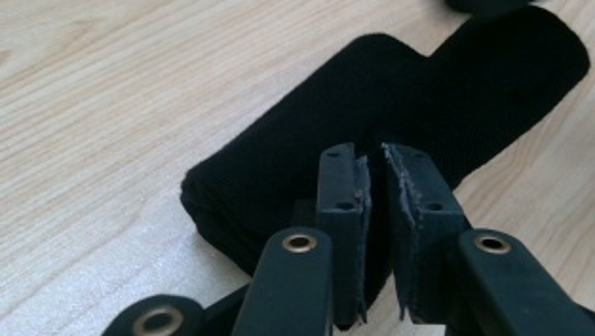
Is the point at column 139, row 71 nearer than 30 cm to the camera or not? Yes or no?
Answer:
yes
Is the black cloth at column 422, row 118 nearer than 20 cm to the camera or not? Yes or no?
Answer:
yes
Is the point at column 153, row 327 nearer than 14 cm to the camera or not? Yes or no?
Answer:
yes
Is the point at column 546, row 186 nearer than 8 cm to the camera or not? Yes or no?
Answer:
no
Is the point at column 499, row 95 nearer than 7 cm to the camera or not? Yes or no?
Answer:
no
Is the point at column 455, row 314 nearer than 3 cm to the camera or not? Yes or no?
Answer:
no
